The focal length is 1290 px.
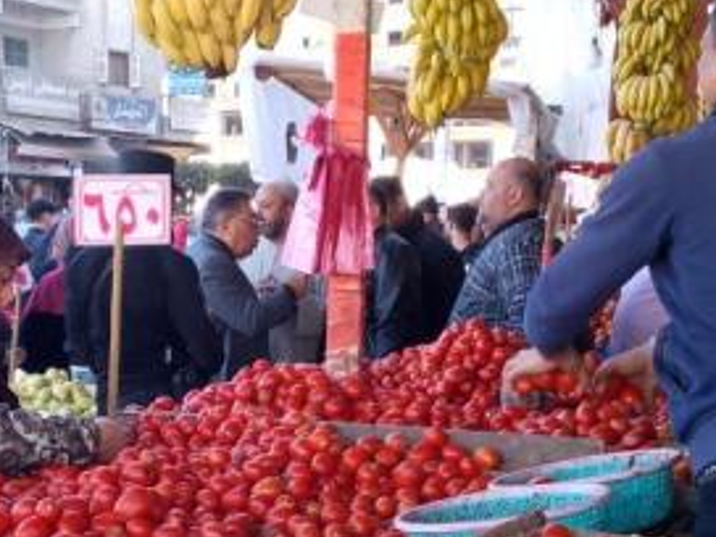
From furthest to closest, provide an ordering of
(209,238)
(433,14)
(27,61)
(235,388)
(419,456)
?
(27,61) → (209,238) → (433,14) → (235,388) → (419,456)

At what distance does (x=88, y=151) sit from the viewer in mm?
36609

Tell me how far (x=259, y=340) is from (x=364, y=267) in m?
3.68

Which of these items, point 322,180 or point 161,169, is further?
point 161,169

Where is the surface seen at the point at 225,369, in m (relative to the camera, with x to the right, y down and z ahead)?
(-0.85, 0.65, 8.20)

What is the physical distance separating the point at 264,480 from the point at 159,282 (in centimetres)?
284

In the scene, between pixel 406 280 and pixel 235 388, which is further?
pixel 406 280

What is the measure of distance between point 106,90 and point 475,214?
28.6m

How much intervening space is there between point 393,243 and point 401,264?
0.44ft

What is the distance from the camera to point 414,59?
221 inches

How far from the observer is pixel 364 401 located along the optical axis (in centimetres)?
445

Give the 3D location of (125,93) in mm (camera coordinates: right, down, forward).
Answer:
(-7073, -5303, 38694)

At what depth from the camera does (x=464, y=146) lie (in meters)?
47.8

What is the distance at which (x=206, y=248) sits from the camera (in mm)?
6754

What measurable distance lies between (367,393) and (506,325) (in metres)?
1.42

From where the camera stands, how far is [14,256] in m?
3.99

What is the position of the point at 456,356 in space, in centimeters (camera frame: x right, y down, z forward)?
(36, 32, 479)

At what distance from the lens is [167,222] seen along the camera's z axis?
16.9ft

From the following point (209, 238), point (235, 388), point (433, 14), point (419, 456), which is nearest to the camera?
point (419, 456)

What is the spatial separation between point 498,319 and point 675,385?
3188 mm

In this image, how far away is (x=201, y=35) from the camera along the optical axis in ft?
12.1

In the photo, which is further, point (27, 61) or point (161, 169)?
point (27, 61)

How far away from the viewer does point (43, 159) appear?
35.1 m
